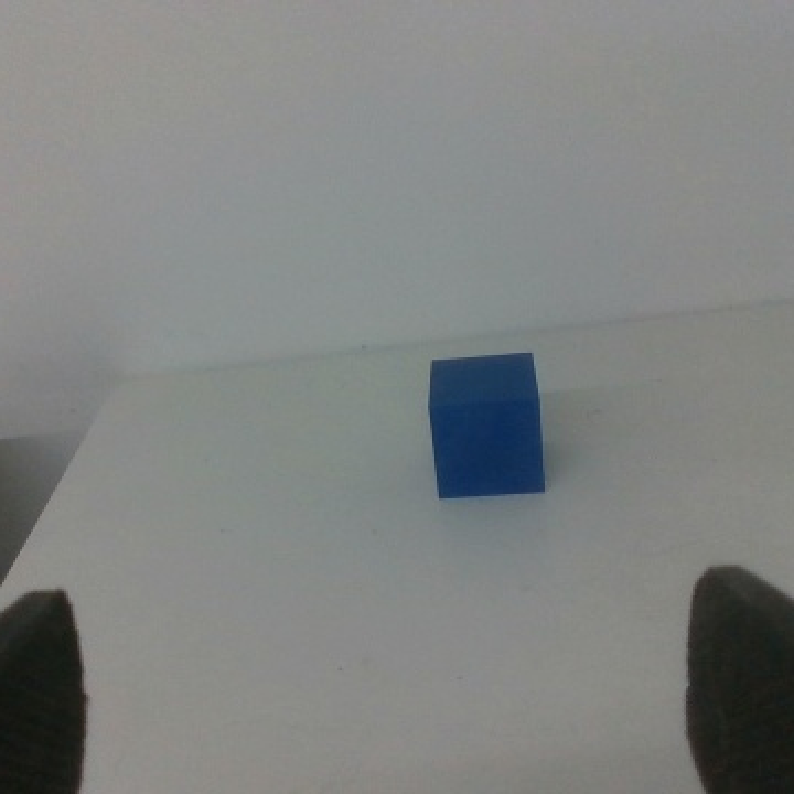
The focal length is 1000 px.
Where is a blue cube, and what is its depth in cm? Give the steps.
Position in the image: (488, 424)
Endpoints: (481, 355), (491, 494)
Apparent size = √((491 − 481)² + (494 − 355)²) = 139 px
Physical size ≈ 6.7 cm
Depth = focal length × physical size ÷ apparent size = 1000 × 6.7 ÷ 139 = 48.2 cm
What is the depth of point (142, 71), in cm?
58.8
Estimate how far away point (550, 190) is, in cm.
60.9
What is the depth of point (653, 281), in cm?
63.2
